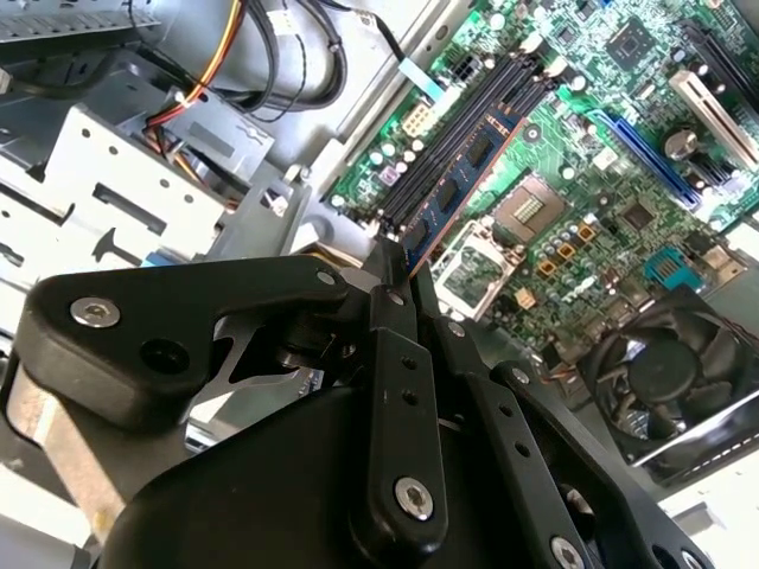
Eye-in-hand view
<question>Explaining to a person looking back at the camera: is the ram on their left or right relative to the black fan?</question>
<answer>right</answer>
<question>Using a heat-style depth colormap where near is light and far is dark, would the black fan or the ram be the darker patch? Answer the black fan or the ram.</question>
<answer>the black fan</answer>
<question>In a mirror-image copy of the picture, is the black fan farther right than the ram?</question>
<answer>no</answer>
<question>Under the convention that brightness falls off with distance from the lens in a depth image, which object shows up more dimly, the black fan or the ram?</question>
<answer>the black fan</answer>
